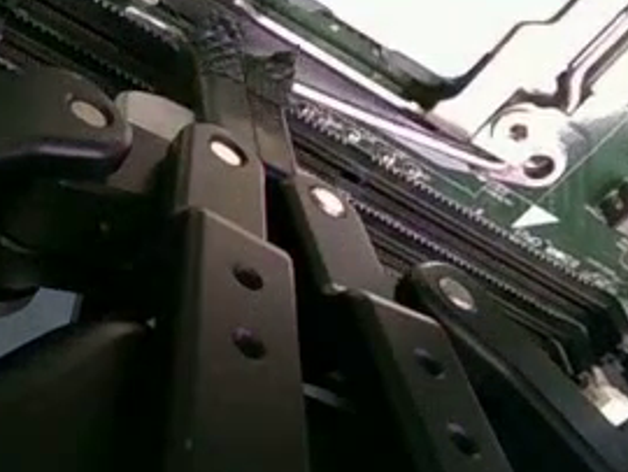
So which is further, the surface at (596,59) or the surface at (598,236)?
Options: the surface at (596,59) | the surface at (598,236)
the surface at (598,236)
From this vantage point, how far off is the surface at (603,168)?
Options: 18.1cm | 30.2cm | 10.9cm | 6.5cm
18.1cm
how far away is the surface at (87,140) from the camera in this shot
Options: 2.6cm | 5.2cm | 10.3cm | 20.7cm
10.3cm
Say the depth of the surface at (438,433).
Options: 8.7cm | 4.0cm
8.7cm
From the viewpoint of this shot, is the surface at (459,166) under 30cm away?
Options: No | Yes
Yes
is the surface at (564,47) closer than 30cm to the camera
Options: No | Yes
Yes
